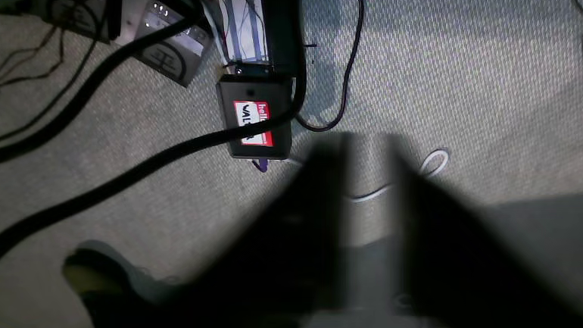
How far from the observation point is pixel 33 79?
681 mm

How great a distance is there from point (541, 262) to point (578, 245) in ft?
0.253

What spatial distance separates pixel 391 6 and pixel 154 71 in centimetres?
35.0

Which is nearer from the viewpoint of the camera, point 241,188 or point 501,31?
point 501,31

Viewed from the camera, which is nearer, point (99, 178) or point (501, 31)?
point (501, 31)

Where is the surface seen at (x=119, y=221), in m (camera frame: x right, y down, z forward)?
(-0.311, 0.109, 0.826)

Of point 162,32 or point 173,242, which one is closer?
point 162,32

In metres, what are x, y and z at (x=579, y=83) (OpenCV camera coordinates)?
(0.427, -0.122, 0.565)

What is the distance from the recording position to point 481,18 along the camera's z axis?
54.0 centimetres

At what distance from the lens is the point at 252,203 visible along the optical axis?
767 millimetres

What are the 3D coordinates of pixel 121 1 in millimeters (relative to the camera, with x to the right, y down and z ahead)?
(-207, -202, 586)

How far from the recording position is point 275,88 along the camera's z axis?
584mm

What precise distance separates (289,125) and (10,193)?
0.532 metres

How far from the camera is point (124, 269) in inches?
35.13

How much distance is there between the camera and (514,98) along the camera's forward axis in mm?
590

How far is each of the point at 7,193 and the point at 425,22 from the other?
0.759 meters

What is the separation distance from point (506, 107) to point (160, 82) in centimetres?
52.1

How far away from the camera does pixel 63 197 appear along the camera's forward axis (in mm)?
807

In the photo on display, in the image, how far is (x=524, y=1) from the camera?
1.708ft

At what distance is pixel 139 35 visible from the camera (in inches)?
24.04

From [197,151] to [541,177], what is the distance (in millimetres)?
585
